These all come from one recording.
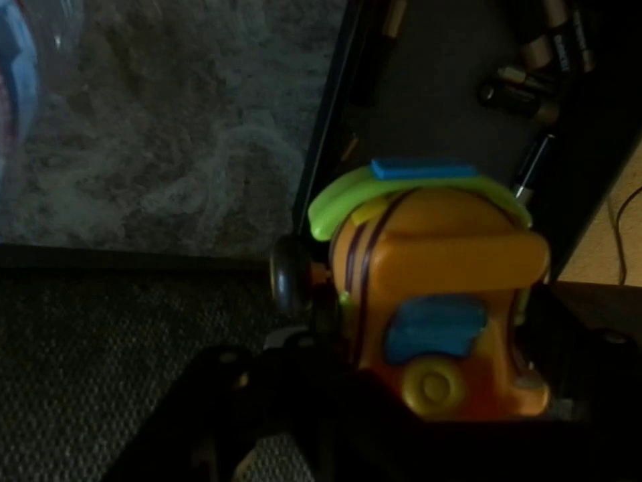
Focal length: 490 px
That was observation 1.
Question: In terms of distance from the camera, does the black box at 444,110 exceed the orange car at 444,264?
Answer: Yes.

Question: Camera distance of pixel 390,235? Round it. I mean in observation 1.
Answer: 5 inches.

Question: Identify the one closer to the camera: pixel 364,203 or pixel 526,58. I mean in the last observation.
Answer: Pixel 364,203.

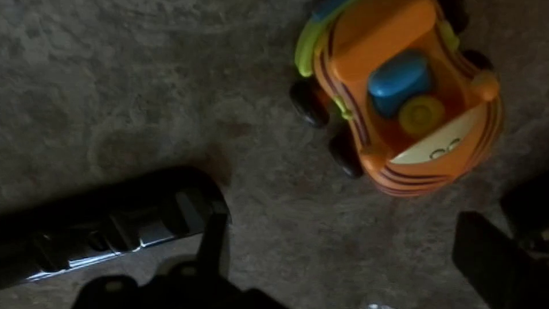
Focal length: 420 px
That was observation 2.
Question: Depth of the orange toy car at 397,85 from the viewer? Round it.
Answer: 7 inches.

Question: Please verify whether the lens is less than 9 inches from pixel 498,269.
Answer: Yes.

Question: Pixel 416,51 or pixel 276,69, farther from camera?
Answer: Pixel 276,69.

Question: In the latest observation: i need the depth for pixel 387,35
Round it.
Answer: 7 inches.

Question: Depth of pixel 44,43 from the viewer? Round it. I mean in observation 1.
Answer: 8 inches.

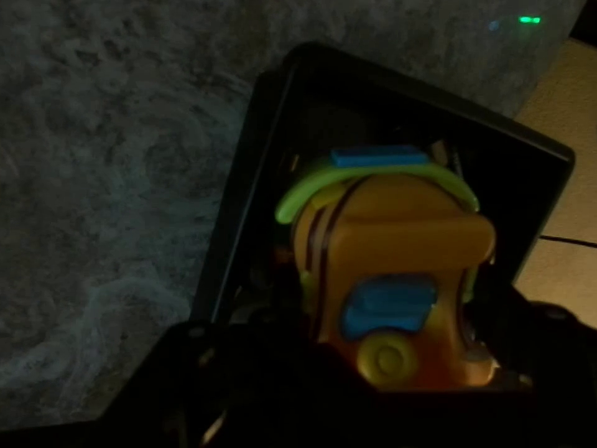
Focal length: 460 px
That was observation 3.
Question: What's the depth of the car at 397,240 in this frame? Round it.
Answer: 5 inches.

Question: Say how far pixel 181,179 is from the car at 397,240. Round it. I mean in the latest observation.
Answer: 4 inches.

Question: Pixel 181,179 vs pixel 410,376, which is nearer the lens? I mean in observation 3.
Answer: Pixel 410,376.

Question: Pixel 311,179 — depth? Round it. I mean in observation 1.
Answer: 8 inches.

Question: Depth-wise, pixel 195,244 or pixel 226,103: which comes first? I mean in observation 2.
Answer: Pixel 226,103.

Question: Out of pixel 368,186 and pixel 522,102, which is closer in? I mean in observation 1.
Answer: Pixel 368,186.

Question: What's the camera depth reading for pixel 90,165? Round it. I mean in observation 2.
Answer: 10 inches.

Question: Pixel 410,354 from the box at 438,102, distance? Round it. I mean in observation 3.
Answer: 4 inches.

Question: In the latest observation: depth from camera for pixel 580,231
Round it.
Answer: 60 inches.

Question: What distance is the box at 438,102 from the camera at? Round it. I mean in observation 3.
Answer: 7 inches.

